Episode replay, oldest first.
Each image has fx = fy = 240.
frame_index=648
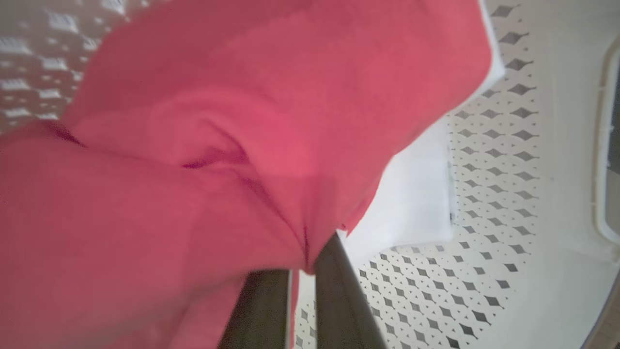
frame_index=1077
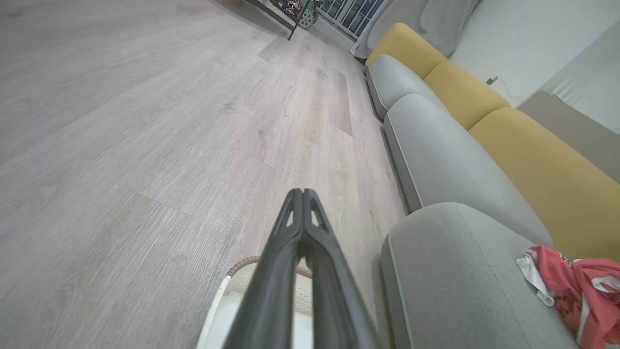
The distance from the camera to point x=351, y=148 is 130.5 centimeters.
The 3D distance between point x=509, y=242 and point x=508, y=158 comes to 112.9 centimeters.
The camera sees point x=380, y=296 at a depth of 71.3 centimeters.
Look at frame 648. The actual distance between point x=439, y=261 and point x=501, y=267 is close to 4.1 centimeters.
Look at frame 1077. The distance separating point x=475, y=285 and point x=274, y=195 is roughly 56.1 centimeters.
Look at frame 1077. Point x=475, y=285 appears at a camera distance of 47.1 centimeters.
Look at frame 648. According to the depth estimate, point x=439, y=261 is 18.7 centimeters from the camera.
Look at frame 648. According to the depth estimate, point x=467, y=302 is 15.9 centimeters from the camera.
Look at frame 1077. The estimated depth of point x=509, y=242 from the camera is 56.4 centimeters.
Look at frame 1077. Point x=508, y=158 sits 140.3 centimeters from the camera.
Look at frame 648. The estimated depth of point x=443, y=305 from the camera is 16.5 centimeters.
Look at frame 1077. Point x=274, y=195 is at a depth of 77.0 centimeters.
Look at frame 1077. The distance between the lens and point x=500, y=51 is 227.4 centimeters.
